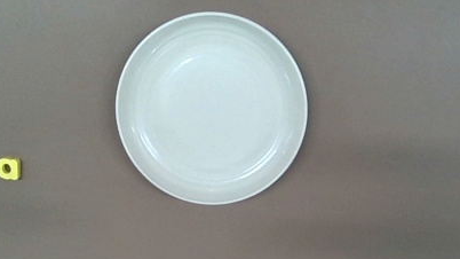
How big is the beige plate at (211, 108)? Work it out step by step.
Real size ≈ 19.9 cm
Edges: (116, 108), (308, 108)
Size in pixels = 308 - 116 = 192 px
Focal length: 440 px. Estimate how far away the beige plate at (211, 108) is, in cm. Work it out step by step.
Depth = focal length × real size / size in pixels = 440 × 19.9 / 192 = 45.6 cm
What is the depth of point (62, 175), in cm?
50.8
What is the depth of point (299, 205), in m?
0.514
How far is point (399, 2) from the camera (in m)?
0.445
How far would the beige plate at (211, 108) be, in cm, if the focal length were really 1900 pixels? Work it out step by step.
Depth = focal length × real size / size in pixels = 1900 × 19.9 / 192 = 196.9 cm
